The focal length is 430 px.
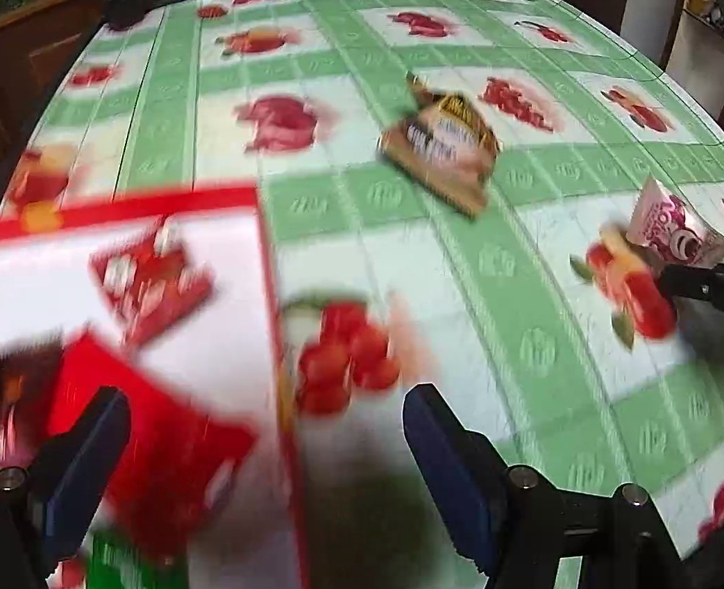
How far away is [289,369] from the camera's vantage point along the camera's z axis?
0.196 metres

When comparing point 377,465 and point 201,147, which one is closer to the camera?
point 377,465

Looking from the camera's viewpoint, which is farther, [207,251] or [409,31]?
[409,31]

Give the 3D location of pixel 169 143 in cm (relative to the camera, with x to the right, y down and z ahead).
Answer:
(-14.6, -11.8, 29.3)

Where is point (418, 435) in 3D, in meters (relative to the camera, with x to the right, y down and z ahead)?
(0.016, 0.037, 0.109)

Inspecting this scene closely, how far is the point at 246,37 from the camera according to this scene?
0.415m

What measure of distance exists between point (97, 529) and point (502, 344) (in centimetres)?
19.9

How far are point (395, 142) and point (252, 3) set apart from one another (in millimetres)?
428

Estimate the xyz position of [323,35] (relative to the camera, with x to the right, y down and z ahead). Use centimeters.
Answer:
(-3.0, -29.0, 41.9)

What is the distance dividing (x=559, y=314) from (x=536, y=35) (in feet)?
1.504

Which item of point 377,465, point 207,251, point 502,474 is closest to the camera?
point 502,474

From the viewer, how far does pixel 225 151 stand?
0.287 meters

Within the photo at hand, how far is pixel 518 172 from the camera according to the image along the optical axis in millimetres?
291

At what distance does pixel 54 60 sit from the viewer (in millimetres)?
932

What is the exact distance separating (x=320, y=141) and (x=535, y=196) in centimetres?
15.9

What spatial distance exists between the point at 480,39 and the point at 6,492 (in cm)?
56.1

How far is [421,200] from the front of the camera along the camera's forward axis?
0.872 feet

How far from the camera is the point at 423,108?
26.7cm

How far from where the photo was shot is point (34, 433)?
124mm

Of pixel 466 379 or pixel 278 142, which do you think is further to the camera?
pixel 278 142

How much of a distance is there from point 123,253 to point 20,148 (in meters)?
0.212

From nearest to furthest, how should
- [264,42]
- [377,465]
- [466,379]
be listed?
[377,465] → [466,379] → [264,42]

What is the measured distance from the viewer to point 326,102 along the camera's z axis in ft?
1.081
